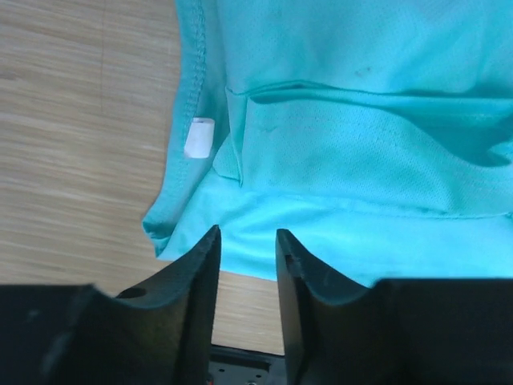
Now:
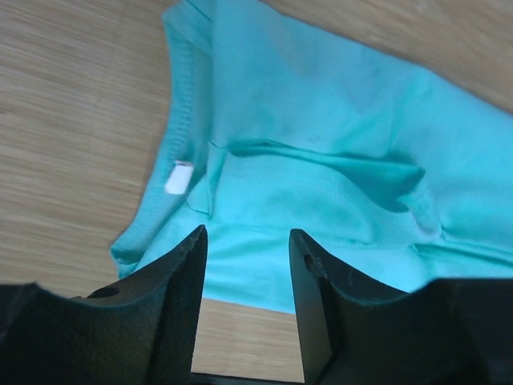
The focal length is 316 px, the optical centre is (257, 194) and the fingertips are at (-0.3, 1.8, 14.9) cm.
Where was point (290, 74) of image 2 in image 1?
out of view
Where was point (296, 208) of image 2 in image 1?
[344, 169]
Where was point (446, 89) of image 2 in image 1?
out of view
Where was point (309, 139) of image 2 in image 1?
[357, 72]
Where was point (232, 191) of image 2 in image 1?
[262, 150]
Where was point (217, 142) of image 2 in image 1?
[234, 87]
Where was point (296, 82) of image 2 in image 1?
out of view
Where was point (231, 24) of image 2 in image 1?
out of view
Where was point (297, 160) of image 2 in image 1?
[342, 105]
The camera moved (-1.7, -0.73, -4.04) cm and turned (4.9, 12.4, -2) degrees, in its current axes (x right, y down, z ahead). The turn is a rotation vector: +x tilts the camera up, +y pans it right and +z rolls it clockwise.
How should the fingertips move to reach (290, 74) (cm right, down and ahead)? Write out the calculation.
Match in image 1: out of view, so can't triangulate
Depth by eye ~ 16.3 cm
Right of the camera = (x - centre x) * depth / focal length = (290 - 257) * 16.3 / 316 = 1.7 cm
Down from the camera = (y - centre y) * depth / focal length = (74 - 194) * 16.3 / 316 = -6.2 cm
From the fingertips = (right, down, depth) - fingertips = (1.7, -6.2, 16.3) - (-0.3, 1.8, 14.9) = (2.0, -8.0, 1.4) cm
Between the fingers? no
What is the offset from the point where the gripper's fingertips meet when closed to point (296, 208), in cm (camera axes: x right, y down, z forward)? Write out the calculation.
Match in image 1: (344, 169)
Lens distortion: small
Without the rotation = (344, 169) rotated by (-4.9, -12.4, 2) degrees = (274, 198)
Shift in x = 274 - 296 = -22 px
Pixels from centre = 274 - 257 = 17 px
Depth = (focal length * move right - pixels from centre * move ahead) / shift = (316 * (-1.7) - 17 * (-4.04)) / (-22) = (-537.2 - (-68.68)) / (-22) = -468.52 / (-22) = 21.3 cm
Right of the camera = (x - centre x) * depth / focal length = (296 - 257) * 21.3 / 316 = 2.6 cm
Down from the camera = (y - centre y) * depth / focal length = (208 - 194) * 21.3 / 316 = 0.9 cm
From the fingertips = (right, down, depth) - fingertips = (2.6, 0.9, 21.3) - (-0.3, 1.8, 14.9) = (2.9, -0.9, 6.4) cm
Between the fingers? no
